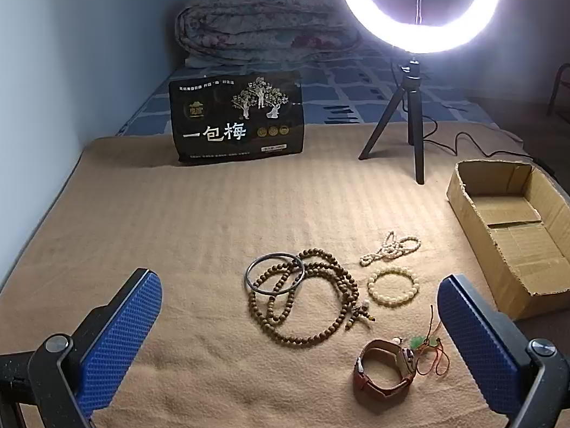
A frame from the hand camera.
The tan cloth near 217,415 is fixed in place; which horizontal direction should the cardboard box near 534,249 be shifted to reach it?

Left

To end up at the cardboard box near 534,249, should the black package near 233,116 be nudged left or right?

Right

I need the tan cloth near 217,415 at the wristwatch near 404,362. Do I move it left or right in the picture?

Right

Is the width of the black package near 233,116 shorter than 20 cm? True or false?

True

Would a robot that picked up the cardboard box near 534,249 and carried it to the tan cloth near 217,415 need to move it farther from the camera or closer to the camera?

Closer

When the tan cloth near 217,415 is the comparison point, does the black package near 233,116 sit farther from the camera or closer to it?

Farther

